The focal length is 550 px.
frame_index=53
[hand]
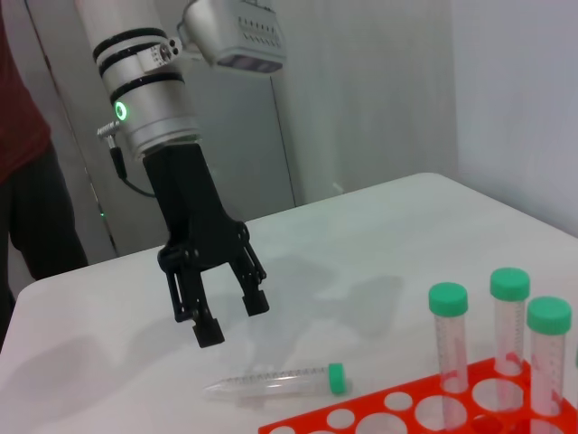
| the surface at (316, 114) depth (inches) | 52 |
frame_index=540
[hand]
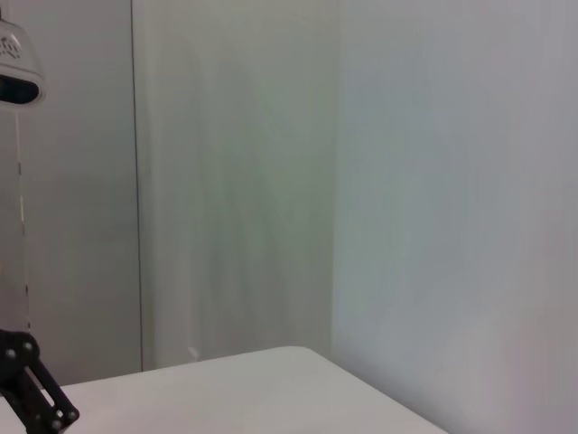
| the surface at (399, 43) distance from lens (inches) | 23 |
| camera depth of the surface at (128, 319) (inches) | 55 |
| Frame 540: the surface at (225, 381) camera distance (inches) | 26 |
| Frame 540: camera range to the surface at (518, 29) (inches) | 18 |
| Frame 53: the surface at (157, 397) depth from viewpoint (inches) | 19 |
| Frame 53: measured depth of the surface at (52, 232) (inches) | 47 |
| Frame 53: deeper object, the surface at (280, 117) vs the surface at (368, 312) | surface at (280, 117) |
